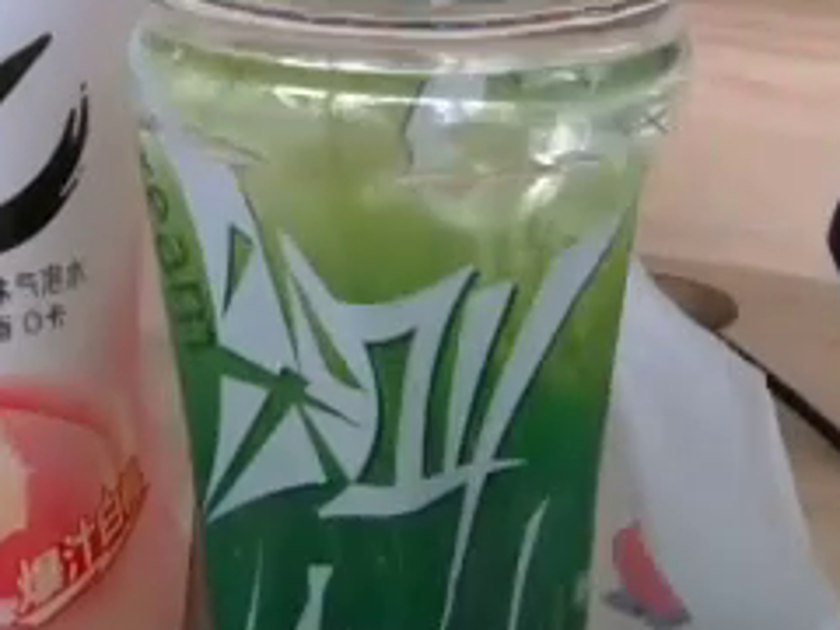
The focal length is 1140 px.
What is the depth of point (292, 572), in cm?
14.5
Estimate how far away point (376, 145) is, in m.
0.11
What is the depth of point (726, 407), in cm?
21.3
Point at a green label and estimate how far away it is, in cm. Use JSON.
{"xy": [393, 327], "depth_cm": 12.4}
